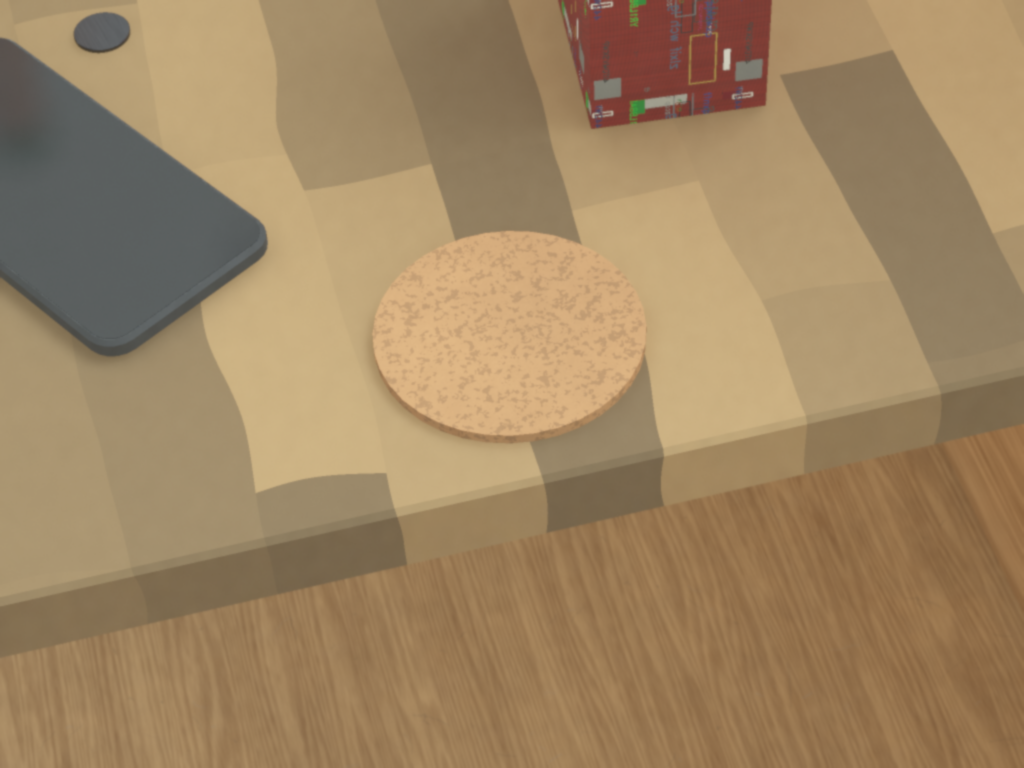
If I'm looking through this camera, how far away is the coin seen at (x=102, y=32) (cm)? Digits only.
93.8
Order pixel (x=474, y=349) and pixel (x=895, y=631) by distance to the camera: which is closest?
pixel (x=474, y=349)
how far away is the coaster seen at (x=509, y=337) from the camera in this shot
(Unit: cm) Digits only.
82.9
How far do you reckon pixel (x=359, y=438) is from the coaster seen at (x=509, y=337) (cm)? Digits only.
6.2
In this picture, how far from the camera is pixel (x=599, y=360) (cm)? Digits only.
82.1
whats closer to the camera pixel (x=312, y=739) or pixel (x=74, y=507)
pixel (x=74, y=507)
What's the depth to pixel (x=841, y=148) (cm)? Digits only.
88.7
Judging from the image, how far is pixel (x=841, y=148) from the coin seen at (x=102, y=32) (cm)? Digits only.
27.8
